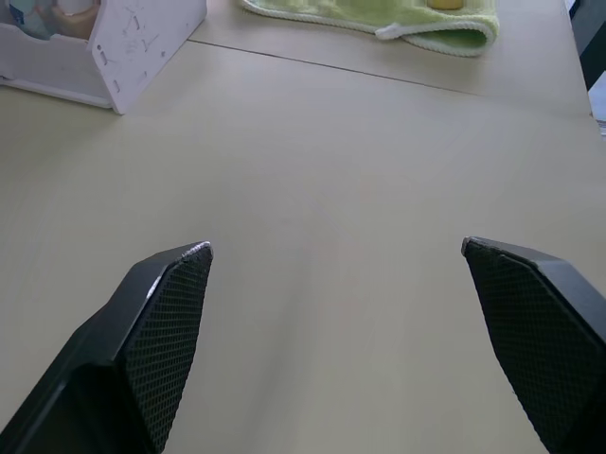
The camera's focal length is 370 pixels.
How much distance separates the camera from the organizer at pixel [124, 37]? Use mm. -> 310 millimeters.
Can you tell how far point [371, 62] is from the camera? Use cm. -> 38.6 centimeters.
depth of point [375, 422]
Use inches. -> 7.8 inches.
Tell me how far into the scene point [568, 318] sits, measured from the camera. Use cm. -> 6.2 centimeters.
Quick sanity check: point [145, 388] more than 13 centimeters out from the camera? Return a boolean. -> False
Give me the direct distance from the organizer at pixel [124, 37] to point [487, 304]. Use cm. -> 34.4 centimeters.
